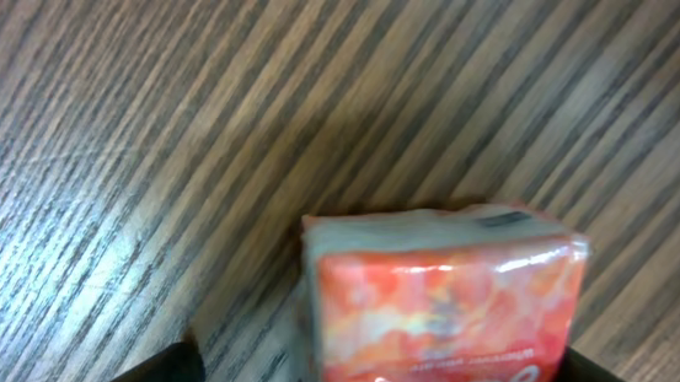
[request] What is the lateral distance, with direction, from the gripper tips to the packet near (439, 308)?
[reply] Right: 14 millimetres
